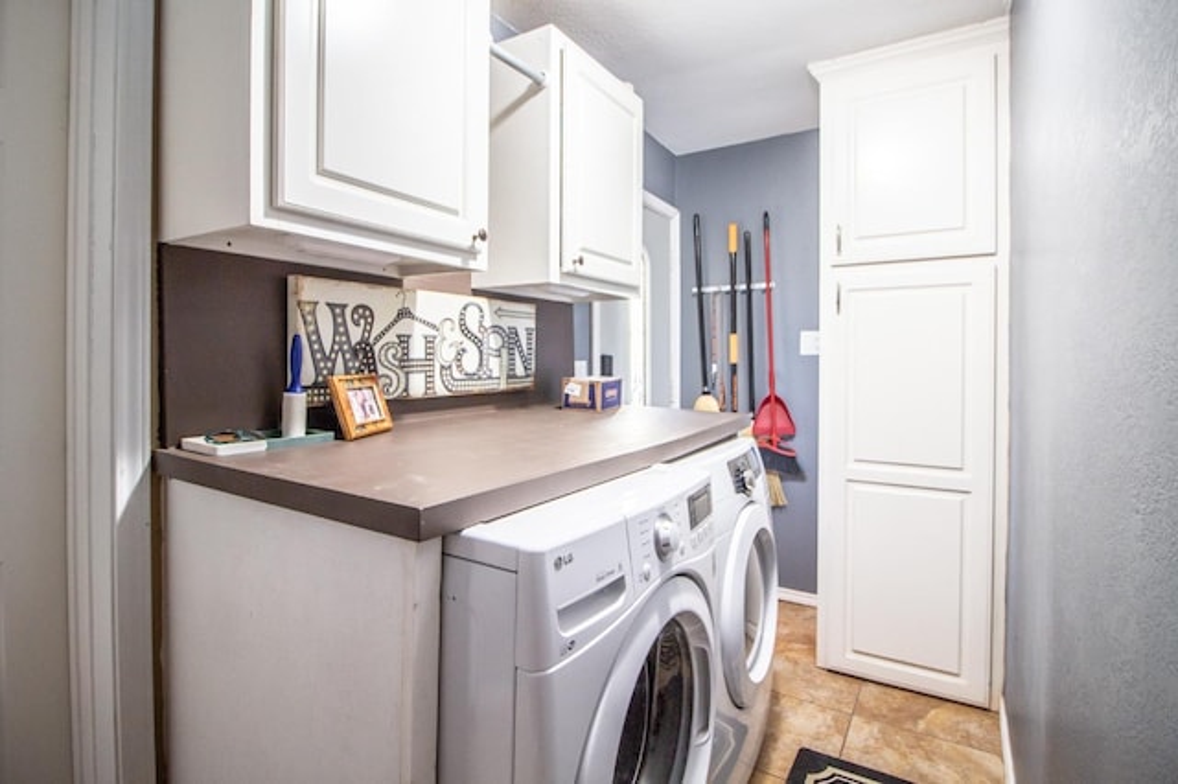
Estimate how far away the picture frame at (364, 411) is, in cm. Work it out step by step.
Opposite edges: (352, 374), (368, 436)
Physical size ~ 14.9 cm
Apparent size = sqrt((368 - 352)**2 + (436 - 374)**2) = 64 px
Focal length ~ 600 px
Depth = focal length * physical size / apparent size = 600 * 14.9 / 64 = 139.7 cm
